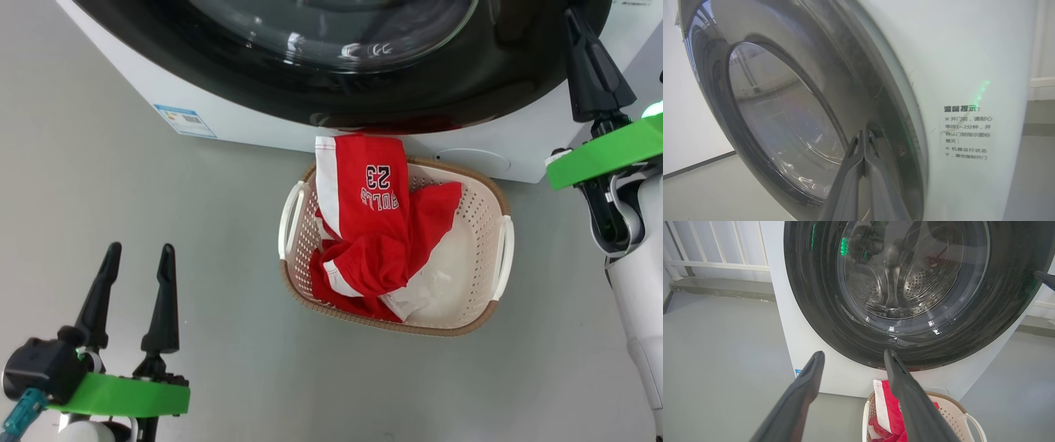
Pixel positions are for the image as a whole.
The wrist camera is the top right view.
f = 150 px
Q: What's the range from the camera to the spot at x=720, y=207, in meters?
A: around 0.726 m
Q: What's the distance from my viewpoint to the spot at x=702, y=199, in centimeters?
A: around 80.5 cm
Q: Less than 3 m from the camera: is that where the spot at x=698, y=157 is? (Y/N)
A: Y
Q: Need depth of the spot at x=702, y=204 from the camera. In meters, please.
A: around 0.774 m
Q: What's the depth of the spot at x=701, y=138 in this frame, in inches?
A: around 41.5 in
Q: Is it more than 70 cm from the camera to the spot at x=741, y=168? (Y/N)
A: Y
